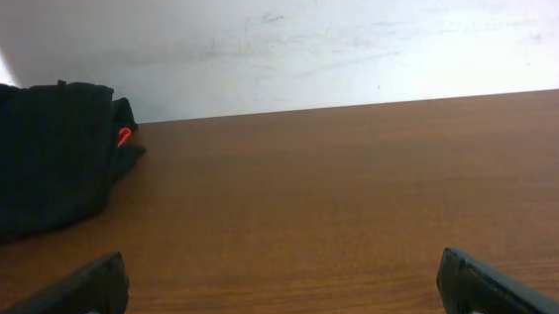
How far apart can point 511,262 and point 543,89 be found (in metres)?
0.47

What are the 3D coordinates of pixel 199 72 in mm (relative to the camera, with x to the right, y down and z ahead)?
(-146, -155, 593)

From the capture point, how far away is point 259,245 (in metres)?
0.33

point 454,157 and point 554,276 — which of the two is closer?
point 554,276

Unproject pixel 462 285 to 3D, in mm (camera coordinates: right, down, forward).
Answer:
(48, 34, 82)

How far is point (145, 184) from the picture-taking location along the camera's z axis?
0.45 metres

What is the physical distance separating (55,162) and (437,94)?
0.63 metres

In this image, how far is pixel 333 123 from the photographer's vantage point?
560 mm

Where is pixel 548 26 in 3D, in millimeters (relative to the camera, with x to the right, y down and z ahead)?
(455, -221, 526)

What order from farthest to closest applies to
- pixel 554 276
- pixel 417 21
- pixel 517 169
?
pixel 417 21
pixel 517 169
pixel 554 276

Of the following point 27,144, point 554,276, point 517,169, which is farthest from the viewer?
point 27,144

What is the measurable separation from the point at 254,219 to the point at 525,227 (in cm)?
28.0

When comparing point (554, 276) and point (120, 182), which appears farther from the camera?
point (120, 182)

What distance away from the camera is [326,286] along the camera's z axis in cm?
28.2

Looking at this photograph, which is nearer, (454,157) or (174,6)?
(454,157)

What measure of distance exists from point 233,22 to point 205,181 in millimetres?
283

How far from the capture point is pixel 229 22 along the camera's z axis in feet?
1.79

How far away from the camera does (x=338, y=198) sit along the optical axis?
1.259ft

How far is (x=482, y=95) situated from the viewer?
0.59m

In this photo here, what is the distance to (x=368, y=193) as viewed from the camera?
0.39 m

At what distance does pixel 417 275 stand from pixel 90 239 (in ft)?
1.14

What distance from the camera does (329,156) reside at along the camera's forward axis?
46.8 centimetres

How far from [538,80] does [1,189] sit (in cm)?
86.0
